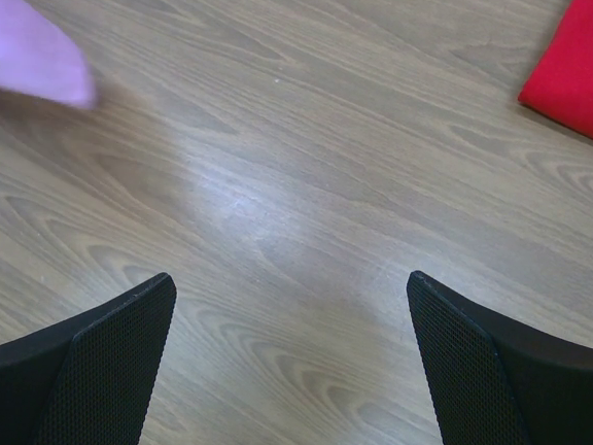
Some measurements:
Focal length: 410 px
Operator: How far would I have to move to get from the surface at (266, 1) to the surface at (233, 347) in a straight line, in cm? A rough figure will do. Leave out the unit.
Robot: 28
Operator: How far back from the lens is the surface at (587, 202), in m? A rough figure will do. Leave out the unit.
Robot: 0.28
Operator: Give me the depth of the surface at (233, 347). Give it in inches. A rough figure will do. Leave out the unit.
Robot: 11
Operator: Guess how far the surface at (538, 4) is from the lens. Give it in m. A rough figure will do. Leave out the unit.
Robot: 0.31
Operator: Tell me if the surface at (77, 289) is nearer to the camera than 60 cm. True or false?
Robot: true
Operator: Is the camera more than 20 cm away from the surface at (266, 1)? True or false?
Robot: true
